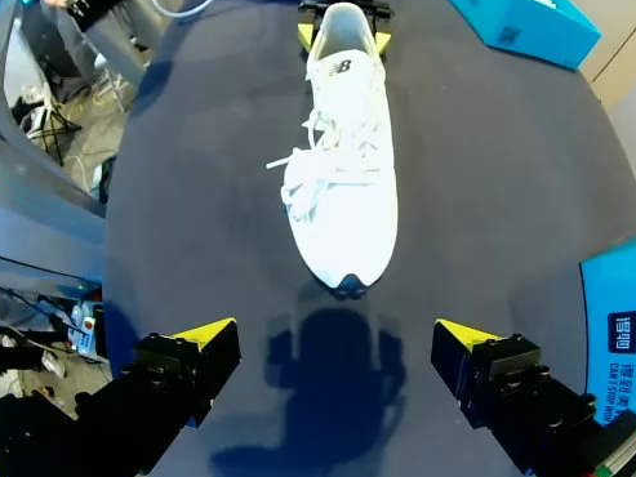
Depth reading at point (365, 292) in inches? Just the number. 10.1
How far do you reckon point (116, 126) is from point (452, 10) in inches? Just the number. 75.3
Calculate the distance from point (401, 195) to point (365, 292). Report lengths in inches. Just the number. 4.3
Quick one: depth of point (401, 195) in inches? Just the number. 11.0
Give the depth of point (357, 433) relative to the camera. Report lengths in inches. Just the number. 8.9
